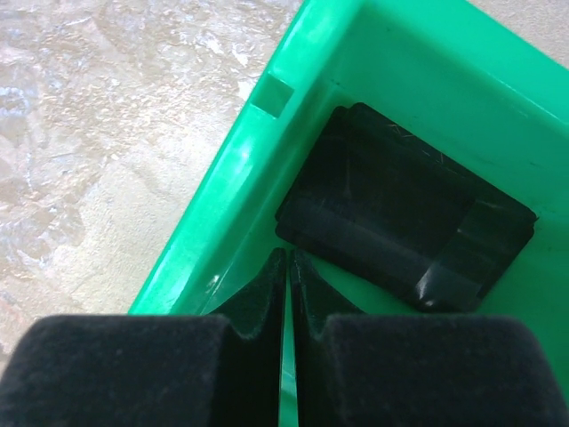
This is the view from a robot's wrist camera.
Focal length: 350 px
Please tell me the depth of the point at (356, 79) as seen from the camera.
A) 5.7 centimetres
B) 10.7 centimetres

B

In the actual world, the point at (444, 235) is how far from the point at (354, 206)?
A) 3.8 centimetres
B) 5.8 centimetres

A

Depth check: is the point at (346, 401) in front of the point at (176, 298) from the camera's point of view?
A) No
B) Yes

B

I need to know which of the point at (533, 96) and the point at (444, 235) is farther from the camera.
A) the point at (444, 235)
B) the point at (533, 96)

A

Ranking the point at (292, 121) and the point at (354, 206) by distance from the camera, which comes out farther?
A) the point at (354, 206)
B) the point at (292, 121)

A

